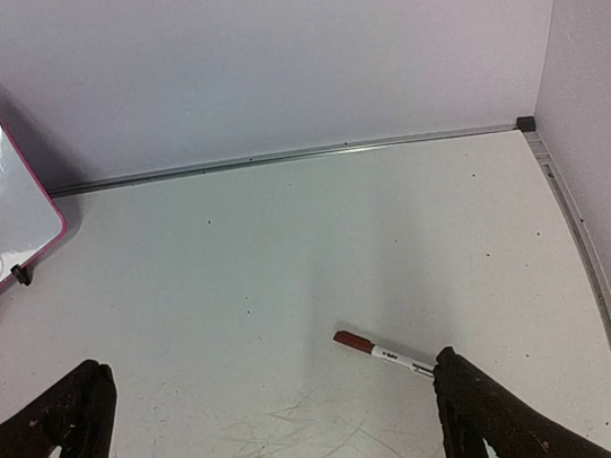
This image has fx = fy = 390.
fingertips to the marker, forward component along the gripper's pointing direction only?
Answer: 0.204 metres
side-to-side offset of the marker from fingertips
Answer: 0.071 metres to the right
